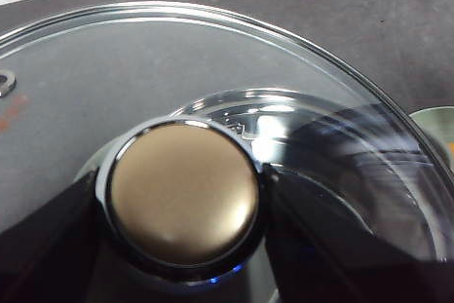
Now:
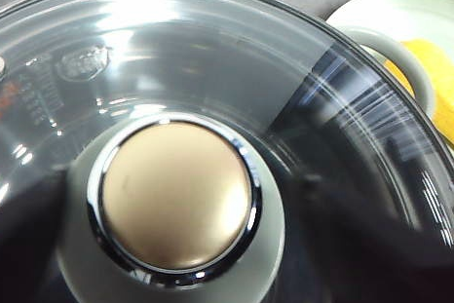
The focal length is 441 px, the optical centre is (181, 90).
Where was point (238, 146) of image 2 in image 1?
moved
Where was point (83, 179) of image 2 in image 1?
moved
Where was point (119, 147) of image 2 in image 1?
moved
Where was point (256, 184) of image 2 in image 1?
moved
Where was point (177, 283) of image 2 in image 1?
moved
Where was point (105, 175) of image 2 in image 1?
moved
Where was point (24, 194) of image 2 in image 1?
on the gripper
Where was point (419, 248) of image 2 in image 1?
on the gripper
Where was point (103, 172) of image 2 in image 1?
moved
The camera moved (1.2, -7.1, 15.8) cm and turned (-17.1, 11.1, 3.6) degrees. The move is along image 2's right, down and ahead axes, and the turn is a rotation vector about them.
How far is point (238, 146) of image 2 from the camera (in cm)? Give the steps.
Match in image 1: it moved, so can't triangulate
Depth by eye ≈ 12.5 cm
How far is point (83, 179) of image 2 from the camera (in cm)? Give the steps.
Match in image 1: it moved, so can't triangulate
Depth by eye ≈ 12.6 cm
